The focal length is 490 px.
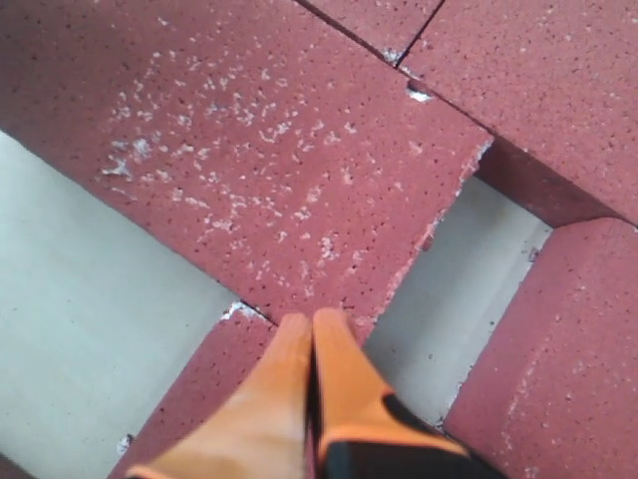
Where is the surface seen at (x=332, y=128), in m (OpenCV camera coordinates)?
(0.007, -0.039, 0.209)

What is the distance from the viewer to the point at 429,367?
242 millimetres

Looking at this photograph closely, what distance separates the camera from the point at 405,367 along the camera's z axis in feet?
0.793

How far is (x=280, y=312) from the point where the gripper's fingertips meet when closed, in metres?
0.077

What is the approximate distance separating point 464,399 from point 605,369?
2.46 inches

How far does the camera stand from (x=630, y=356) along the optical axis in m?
0.199

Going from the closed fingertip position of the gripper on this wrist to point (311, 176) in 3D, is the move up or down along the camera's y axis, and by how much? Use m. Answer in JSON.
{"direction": "up", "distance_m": 0.050}

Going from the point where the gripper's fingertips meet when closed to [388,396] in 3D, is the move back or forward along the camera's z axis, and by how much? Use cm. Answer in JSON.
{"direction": "back", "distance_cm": 4.0}

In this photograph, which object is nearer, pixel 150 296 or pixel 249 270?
pixel 249 270

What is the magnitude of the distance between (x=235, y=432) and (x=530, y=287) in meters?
0.205

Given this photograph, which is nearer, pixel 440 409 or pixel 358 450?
pixel 358 450

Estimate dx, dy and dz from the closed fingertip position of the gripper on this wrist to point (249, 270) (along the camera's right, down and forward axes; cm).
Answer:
(-2.7, -1.1, 7.7)

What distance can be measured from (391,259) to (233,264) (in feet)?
0.210

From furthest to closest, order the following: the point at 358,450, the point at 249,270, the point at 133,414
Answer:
the point at 133,414 → the point at 249,270 → the point at 358,450

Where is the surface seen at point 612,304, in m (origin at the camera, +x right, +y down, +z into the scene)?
(0.121, 0.035, 0.203)

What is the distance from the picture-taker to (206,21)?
21.3cm

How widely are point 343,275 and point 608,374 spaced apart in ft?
0.368

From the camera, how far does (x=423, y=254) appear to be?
0.251 meters

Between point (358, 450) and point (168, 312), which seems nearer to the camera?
point (358, 450)

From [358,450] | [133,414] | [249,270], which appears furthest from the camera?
[133,414]

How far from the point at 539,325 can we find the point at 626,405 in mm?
42

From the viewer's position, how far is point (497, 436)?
0.633ft

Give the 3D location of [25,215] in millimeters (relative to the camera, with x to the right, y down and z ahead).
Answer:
(-143, -2, 243)

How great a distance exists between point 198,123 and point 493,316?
0.170 m

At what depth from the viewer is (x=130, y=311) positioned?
238 millimetres

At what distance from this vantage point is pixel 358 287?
0.652 ft

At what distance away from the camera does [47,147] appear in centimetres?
20.0
